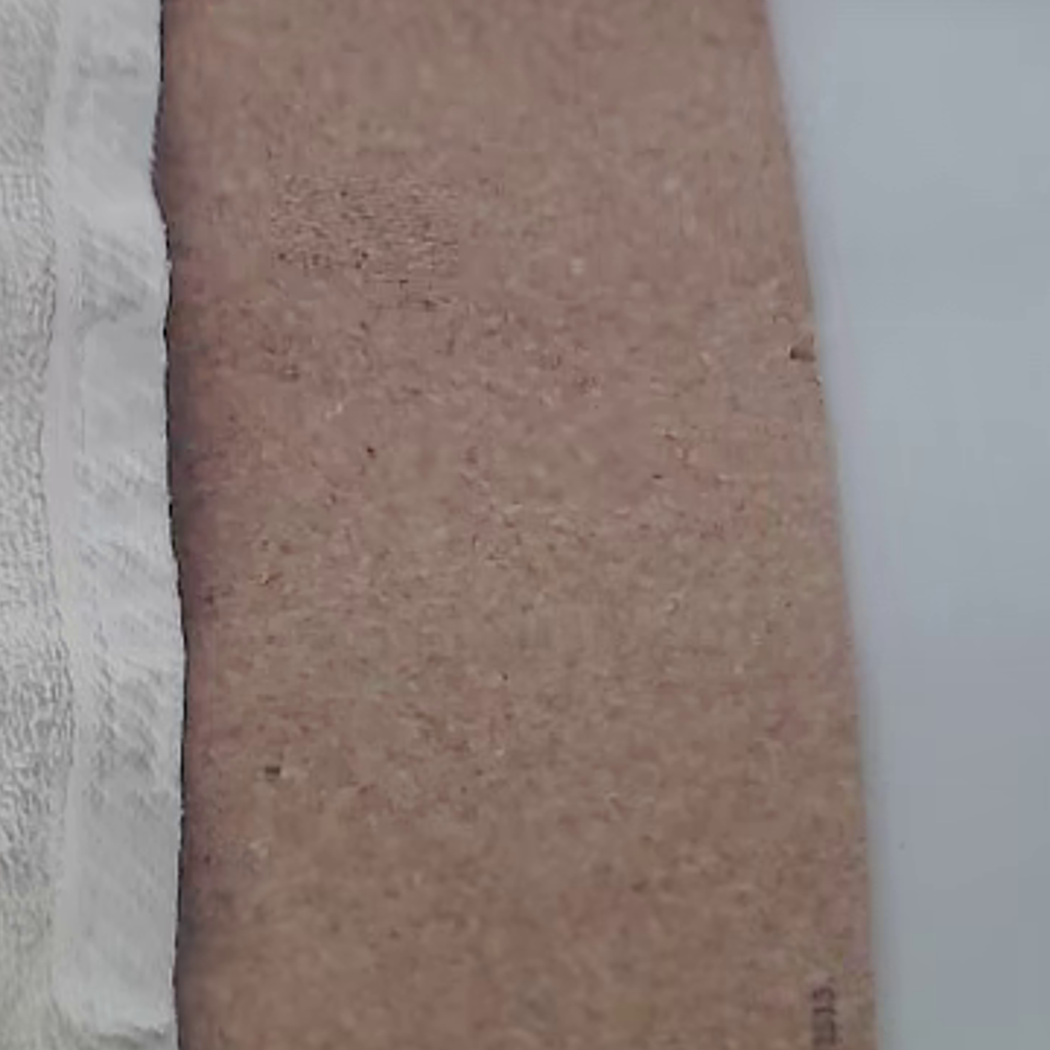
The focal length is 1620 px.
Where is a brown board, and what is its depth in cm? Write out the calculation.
Pixel: (526, 765)
Opposite edges: (173, 416), (820, 399)
Apparent size = √((820 − 173)² + (416 − 399)²) = 647 px
Actual size ≈ 9.7 cm
Depth = focal length × actual size / apparent size = 1620 × 9.7 / 647 = 24.3 cm
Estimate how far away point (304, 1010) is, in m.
0.219
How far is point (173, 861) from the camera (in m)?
0.223
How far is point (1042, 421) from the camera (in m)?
0.234
